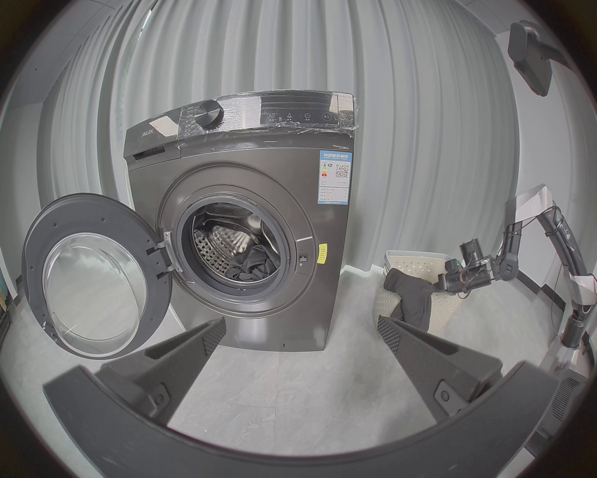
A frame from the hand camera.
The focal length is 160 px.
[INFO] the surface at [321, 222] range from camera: 36.0cm
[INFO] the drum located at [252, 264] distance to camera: 54.3cm
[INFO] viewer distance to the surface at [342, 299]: 88.9cm
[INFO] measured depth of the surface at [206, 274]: 48.2cm
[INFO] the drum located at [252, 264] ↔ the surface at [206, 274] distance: 15.9cm
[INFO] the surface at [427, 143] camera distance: 74.7cm
